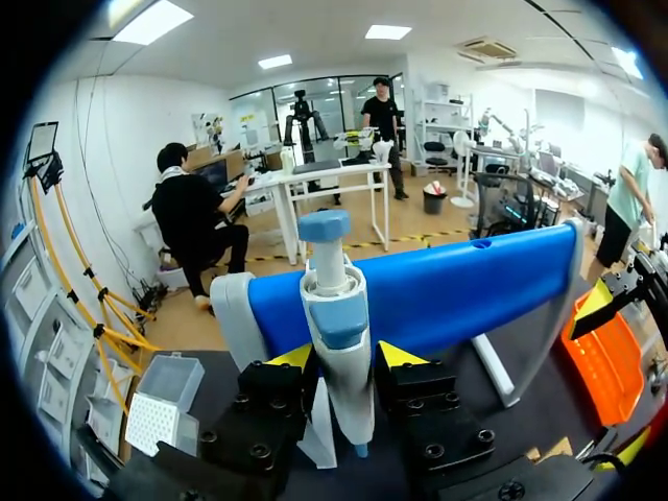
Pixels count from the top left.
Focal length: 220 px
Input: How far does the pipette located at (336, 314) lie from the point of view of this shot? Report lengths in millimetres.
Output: 72 millimetres
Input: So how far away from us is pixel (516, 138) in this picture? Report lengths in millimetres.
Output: 1601 millimetres
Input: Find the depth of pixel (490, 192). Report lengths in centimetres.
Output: 216 centimetres
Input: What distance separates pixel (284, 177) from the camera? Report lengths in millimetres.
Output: 1462 millimetres
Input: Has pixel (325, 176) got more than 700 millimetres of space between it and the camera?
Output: Yes
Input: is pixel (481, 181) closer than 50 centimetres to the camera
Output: No
